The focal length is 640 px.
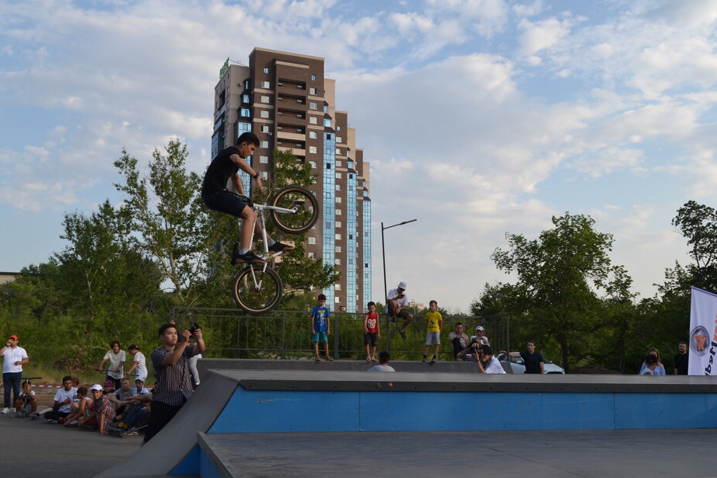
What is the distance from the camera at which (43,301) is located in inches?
3110

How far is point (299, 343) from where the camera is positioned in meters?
17.5

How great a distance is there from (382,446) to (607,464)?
1.55 metres

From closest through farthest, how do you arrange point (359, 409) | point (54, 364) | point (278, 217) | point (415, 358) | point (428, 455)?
point (428, 455) < point (359, 409) < point (278, 217) < point (415, 358) < point (54, 364)

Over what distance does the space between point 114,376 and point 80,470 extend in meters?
6.65

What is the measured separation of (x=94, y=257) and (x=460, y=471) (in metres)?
30.4

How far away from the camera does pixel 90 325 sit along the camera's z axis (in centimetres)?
2887

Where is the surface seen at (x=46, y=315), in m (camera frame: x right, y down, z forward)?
(-17.82, 4.39, 36.25)

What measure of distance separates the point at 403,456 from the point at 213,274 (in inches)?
1067

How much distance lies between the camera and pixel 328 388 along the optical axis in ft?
18.4

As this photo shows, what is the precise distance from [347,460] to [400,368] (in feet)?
38.4

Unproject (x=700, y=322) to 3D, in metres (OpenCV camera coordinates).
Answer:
(5.58, 1.35, 10.70)

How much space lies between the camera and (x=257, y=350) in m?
17.0

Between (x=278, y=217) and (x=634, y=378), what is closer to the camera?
(x=634, y=378)

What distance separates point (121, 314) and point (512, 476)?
27.9 meters

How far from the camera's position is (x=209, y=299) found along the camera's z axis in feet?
99.1

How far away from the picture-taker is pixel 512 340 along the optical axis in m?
55.8

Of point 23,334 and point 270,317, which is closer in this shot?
point 270,317

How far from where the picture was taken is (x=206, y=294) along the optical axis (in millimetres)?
30221

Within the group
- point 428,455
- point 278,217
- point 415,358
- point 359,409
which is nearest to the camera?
point 428,455

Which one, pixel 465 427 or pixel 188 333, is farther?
pixel 188 333

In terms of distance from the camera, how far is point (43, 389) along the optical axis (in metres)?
23.1

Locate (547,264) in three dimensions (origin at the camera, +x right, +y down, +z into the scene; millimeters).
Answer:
(14916, 2017, 51318)
